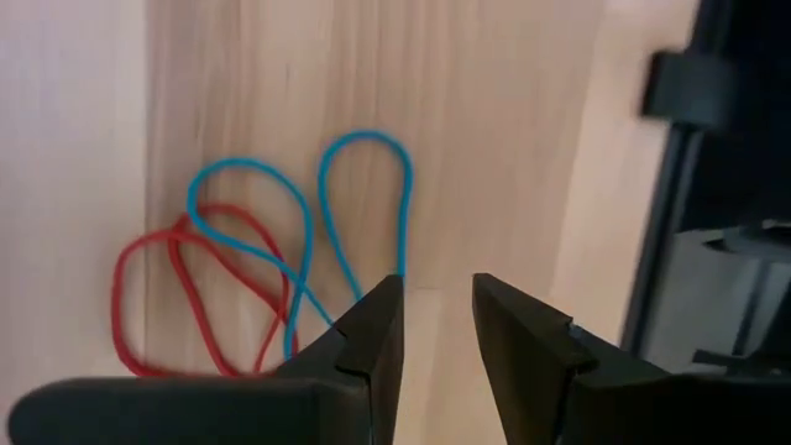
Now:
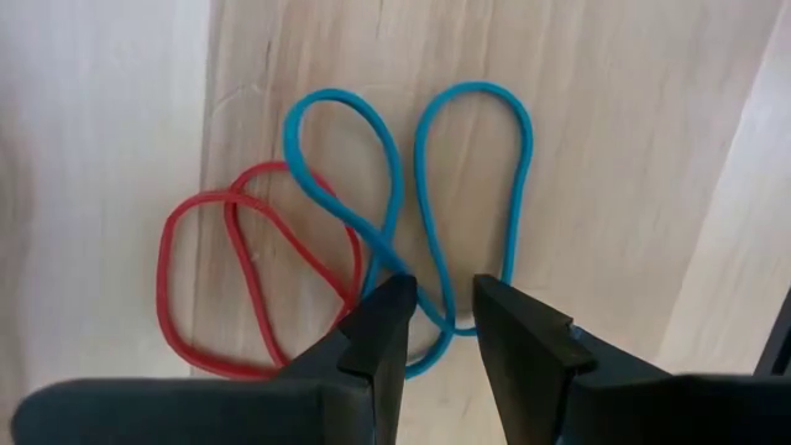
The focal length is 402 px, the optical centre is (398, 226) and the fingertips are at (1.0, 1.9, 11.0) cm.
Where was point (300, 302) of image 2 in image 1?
[240, 318]
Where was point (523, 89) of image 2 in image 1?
[403, 133]
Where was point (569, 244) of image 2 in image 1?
[451, 253]
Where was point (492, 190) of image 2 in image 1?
[386, 214]
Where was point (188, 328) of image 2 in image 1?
[140, 347]
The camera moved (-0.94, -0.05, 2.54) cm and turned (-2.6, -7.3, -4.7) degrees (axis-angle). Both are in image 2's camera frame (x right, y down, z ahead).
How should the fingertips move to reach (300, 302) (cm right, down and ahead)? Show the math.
In image 1: (240, 318)
Lens distortion: small
Corrected for the turn = (240, 318) rotated by (2.6, 7.3, 4.7) degrees = (292, 285)
Parallax in y = 285 - 302 = -17 px
Pixels from centre = 285 - 226 = 59 px
Depth = (focal length * move down - pixels from centre * move ahead) / parallax = (402 * (-0.05) - 59 * 2.54) / (-17) = (-20.1 - 149.86) / (-17) = -169.96 / (-17) = 10.0 cm
Right of the camera = (x - centre x) * depth / focal length = (300 - 398) * 10.0 / 402 = -2.4 cm
Down from the camera = (y - centre y) * depth / focal length = (302 - 226) * 10.0 / 402 = 1.9 cm
Offset = (right, down, depth) - fingertips = (-2.4, 1.9, 10.0) - (1.0, 1.9, 11.0) = (-3.4, 0.0, -1.0) cm
Between the fingers? maybe
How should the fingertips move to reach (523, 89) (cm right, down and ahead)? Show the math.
In image 1: (403, 133)
Lens distortion: small
Corrected for the turn = (403, 133) rotated by (2.6, 7.3, 4.7) degrees = (463, 115)
Parallax in x = 463 - 523 = -60 px
Pixels from centre = 463 - 398 = 65 px
Depth = (focal length * move right - pixels from centre * move ahead) / parallax = (402 * (-0.94) - 65 * 2.54) / (-60) = (-377.88 - 165.1) / (-60) = -542.98 / (-60) = 9.0 cm
Right of the camera = (x - centre x) * depth / focal length = (523 - 398) * 9.0 / 402 = 2.8 cm
Down from the camera = (y - centre y) * depth / focal length = (89 - 226) * 9.0 / 402 = -3.1 cm
Offset = (right, down, depth) - fingertips = (2.8, -3.1, 9.0) - (1.0, 1.9, 11.0) = (1.8, -5.0, -2.0) cm
Between the fingers? no
